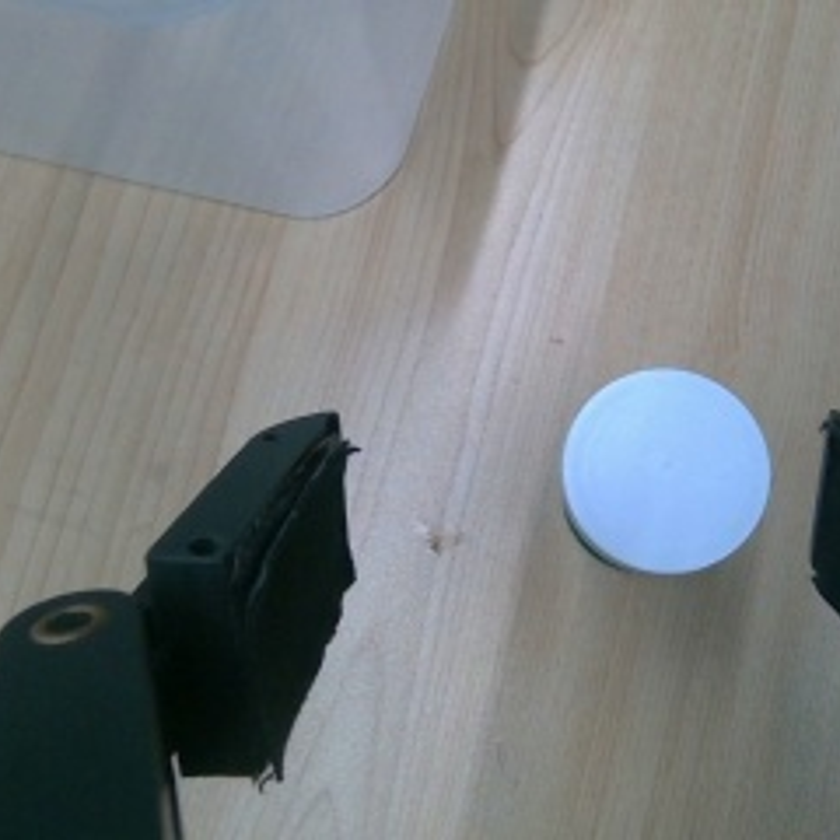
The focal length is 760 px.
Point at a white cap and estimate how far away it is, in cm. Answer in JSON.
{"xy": [666, 470], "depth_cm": 14.7}
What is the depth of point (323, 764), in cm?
19.2
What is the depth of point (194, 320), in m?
0.22
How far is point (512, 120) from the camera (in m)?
0.22
